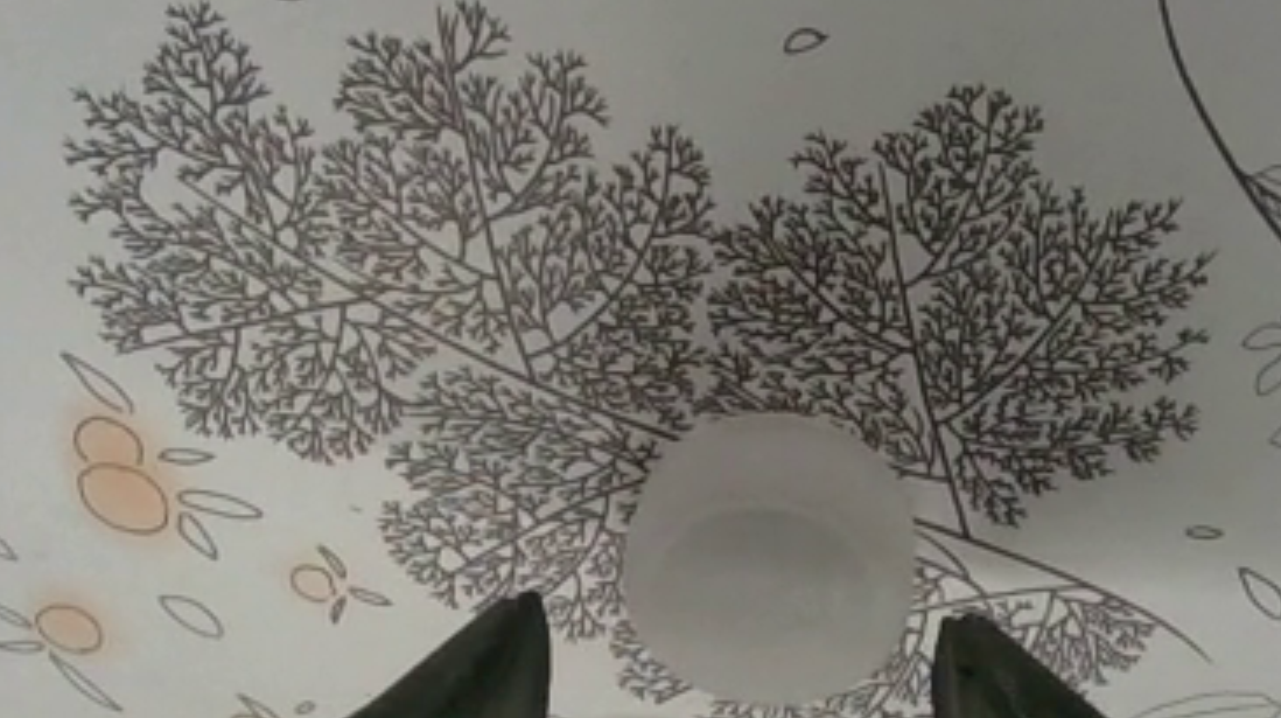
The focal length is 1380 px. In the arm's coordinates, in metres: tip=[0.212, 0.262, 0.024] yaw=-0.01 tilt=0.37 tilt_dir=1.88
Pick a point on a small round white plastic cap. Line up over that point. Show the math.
Small round white plastic cap: at (768, 541)
Going straight down, the gripper lands at: (744, 619)
Gap right in the picture ≈ 0.003 m
Gap up in the picture ≈ 0.010 m
Picture right, in the arm's axes = (cos(yaw), sin(yaw)) = (cos(-0.01), sin(-0.01)) = (1.000, -0.010)
Picture up, in the arm's axes = (-sin(yaw), cos(yaw)) = (0.010, 1.000)
Move = gap right × picture right + gap up × picture up = 0.003 × (1.000, -0.010) + 0.010 × (0.010, 1.000) = (0.003, 0.010) m
Goal = tip + move = (0.212, 0.262) + (0.003, 0.010) = (0.215, 0.272) m
Distance to move = √(0.003² + 0.010²) = 0.010 m
Lined up already (within 0.02 m)? 0.010 < 0.02, so yes
